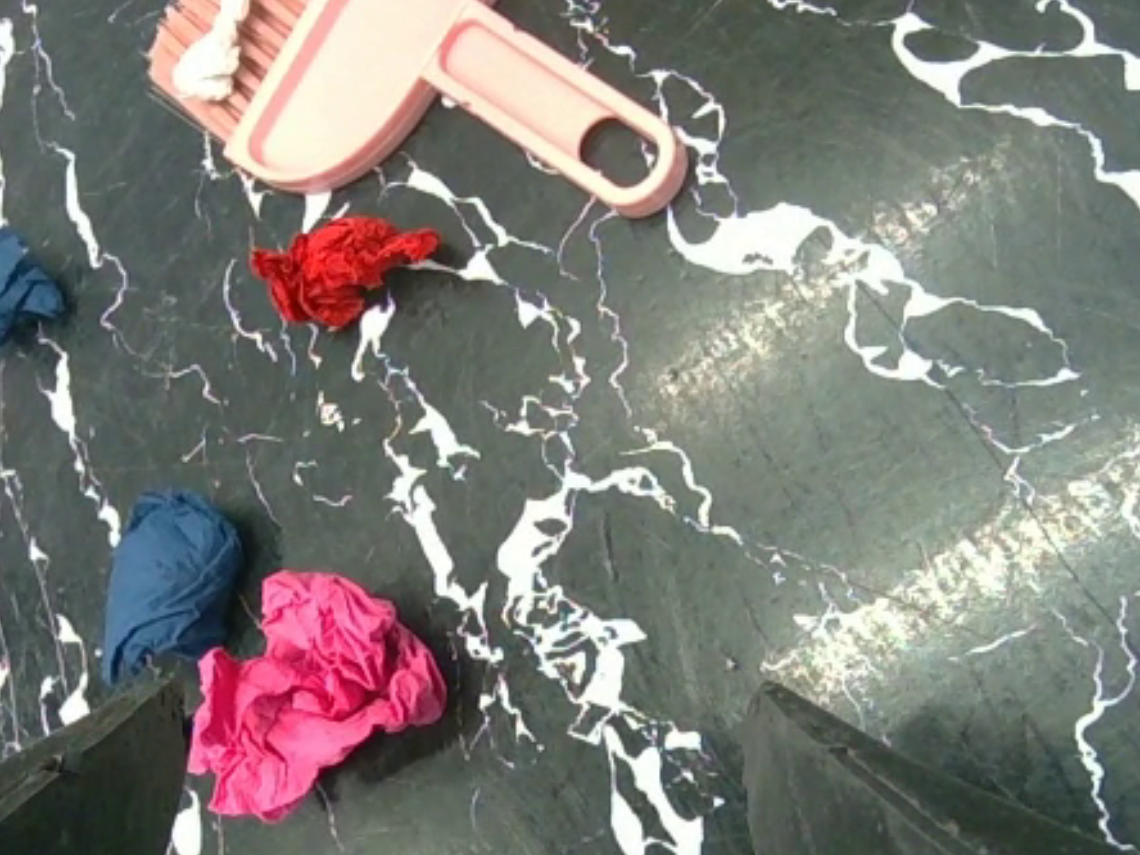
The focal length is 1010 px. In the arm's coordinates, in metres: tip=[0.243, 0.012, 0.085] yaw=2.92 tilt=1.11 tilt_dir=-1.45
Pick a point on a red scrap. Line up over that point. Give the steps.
Red scrap: pixel (322, 278)
Going straight down, the gripper lands at: (666, 715)
Error right in the image ≈ -0.084 m
Error up in the image ≈ 0.111 m
Image right, in the arm's axes = (cos(yaw), sin(yaw)) = (cos(2.92), sin(2.92)) = (-0.976, 0.220)
Image up, in the arm's axes = (-sin(yaw), cos(yaw)) = (-0.220, -0.976)
Move = error right * image right + error up * image up = -0.084 * (-0.976, 0.220) + 0.111 * (-0.220, -0.976) = (0.058, -0.127) m
Goal = tip + move = (0.243, 0.012) + (0.058, -0.127) = (0.301, -0.115) m
Length of the move = sqrt(0.058^2 + (-0.127)^2) = 0.140 m
Lined up before moving (within 0.02 m)? 0.140 >= 0.02, so no
